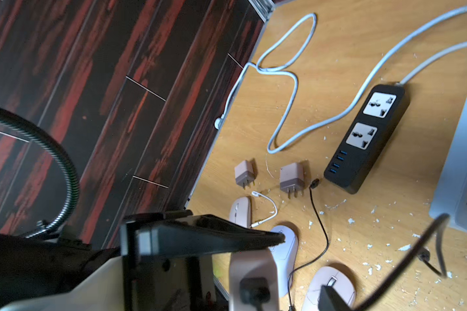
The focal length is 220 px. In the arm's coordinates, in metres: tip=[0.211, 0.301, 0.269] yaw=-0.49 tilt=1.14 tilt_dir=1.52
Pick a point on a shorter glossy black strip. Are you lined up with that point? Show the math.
Shorter glossy black strip: pixel (366, 138)
Where the gripper would land if it went straight down: (401, 303)
Error right in the image ≈ 0.018 m, ignoring height (the point only appears left of the landing spot because of the viewpoint)
Error up in the image ≈ 0.199 m
Image right, in the arm's axes = (cos(yaw), sin(yaw)) = (cos(-0.49), sin(-0.49)) = (0.882, -0.471)
Image up, in the arm's axes = (-sin(yaw), cos(yaw)) = (0.471, 0.882)
Move = error right × image right + error up × image up = 0.018 × (0.882, -0.471) + 0.199 × (0.471, 0.882) = (0.110, 0.167) m
New position = tip + move = (0.211, 0.301) + (0.110, 0.167) = (0.321, 0.468) m
Length of the move = √(0.110² + 0.167²) = 0.200 m
Lined up (within 0.02 m)? 0.200 ≥ 0.02, so no
